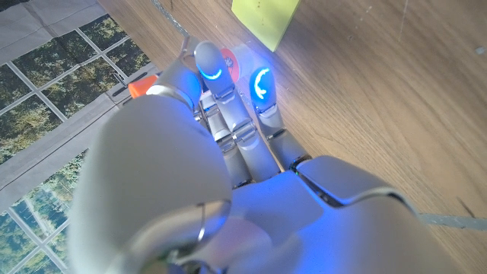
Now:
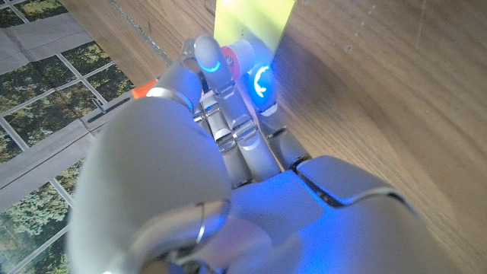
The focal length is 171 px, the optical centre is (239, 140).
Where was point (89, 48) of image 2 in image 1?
[104, 22]
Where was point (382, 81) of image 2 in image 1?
[374, 64]
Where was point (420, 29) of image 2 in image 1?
[402, 26]
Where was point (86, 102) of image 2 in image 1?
[109, 77]
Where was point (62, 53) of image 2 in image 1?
[80, 28]
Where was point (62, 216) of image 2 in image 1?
hidden
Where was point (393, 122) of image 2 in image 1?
[380, 97]
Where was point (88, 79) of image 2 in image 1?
[107, 54]
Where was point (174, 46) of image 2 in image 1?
[196, 25]
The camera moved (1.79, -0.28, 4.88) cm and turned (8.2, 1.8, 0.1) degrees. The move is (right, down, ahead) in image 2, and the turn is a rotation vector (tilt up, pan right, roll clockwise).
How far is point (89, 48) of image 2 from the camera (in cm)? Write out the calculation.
Match in image 1: (104, 22)
Lens distortion: small, but non-square pixels can throw off triangulation
Depth by eye ~ 58.2 cm
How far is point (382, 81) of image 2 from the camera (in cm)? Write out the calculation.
Match in image 1: (374, 64)
Lens distortion: small, but non-square pixels can throw off triangulation
Depth by eye ~ 12.2 cm
